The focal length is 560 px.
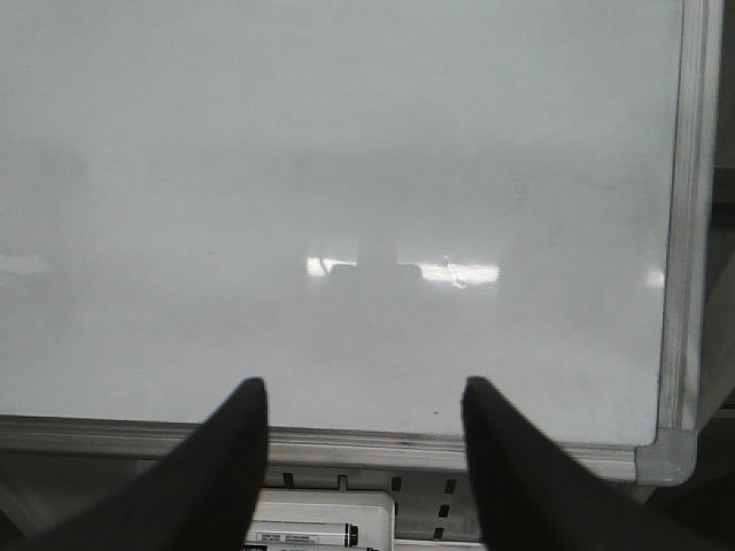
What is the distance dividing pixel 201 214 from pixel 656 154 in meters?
0.236

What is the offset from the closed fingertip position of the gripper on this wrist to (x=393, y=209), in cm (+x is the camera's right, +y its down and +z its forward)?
(1.0, -6.0, 17.6)

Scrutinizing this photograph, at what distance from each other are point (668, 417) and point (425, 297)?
0.141 meters

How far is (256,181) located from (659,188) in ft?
0.681

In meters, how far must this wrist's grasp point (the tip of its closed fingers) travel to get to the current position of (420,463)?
0.202

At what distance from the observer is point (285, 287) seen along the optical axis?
0.975 ft

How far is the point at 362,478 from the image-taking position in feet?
1.356

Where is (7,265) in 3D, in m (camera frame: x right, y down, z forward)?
(-0.192, 0.001, 0.298)

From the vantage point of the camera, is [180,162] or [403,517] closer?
[180,162]

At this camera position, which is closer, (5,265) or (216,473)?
(216,473)

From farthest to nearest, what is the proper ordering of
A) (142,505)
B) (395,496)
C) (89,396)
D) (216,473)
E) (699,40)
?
1. (395,496)
2. (89,396)
3. (699,40)
4. (216,473)
5. (142,505)

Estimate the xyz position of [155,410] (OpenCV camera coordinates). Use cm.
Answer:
(-11.6, 7.9, 30.3)

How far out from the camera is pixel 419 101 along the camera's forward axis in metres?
0.288

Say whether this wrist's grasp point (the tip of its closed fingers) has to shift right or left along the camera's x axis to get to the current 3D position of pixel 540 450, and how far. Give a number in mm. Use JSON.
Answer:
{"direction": "right", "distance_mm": 27}

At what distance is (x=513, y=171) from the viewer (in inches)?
11.45

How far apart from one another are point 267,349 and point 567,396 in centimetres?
16.2

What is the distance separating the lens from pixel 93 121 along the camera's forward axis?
29.1 cm

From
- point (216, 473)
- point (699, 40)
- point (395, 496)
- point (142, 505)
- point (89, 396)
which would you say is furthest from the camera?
point (395, 496)

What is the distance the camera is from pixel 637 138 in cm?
28.8

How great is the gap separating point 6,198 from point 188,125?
0.103 m

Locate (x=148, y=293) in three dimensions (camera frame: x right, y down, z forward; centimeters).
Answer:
(-11.8, 1.6, 29.8)

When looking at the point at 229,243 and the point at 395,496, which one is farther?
the point at 395,496

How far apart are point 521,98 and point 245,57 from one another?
5.59 inches

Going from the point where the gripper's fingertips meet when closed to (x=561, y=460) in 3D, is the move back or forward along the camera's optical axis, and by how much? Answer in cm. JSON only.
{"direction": "back", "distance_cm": 2.8}

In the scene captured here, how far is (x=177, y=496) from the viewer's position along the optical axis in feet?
0.258

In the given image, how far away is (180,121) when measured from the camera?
0.290 meters

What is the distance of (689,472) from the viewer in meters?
0.294
